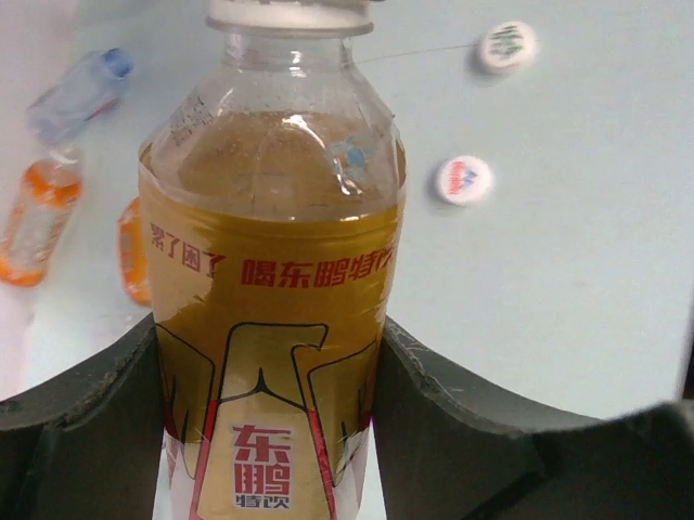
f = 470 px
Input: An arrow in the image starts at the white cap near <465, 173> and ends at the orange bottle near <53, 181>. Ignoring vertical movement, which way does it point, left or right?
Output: left
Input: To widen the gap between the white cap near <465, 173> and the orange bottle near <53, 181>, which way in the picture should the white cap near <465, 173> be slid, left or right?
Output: right
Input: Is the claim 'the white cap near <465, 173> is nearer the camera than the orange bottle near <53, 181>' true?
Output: yes
